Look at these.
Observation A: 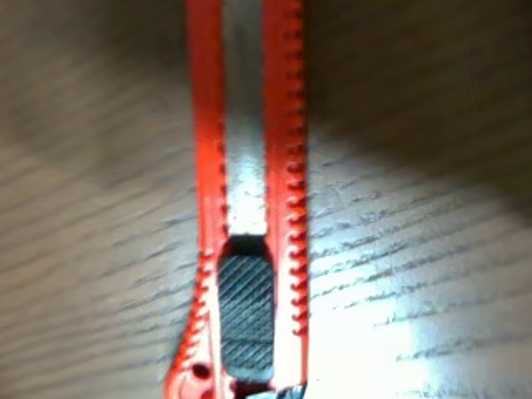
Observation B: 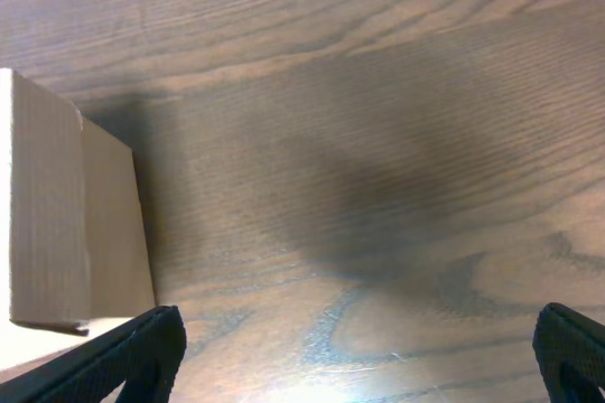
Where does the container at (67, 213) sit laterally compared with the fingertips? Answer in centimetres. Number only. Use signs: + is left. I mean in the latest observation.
15.6
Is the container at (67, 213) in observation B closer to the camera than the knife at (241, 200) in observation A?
no
